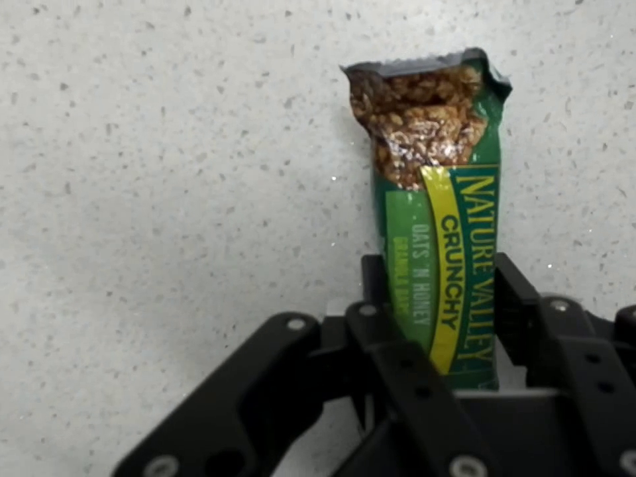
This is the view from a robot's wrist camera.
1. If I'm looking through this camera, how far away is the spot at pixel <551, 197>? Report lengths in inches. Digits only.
7.0
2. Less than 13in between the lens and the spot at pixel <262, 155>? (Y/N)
Y
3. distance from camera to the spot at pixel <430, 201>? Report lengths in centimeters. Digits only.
14.7
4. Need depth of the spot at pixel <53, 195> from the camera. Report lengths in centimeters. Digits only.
19.1
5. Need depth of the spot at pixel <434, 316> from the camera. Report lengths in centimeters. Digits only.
15.2
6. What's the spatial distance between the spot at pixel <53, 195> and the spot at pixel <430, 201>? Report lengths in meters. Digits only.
0.142
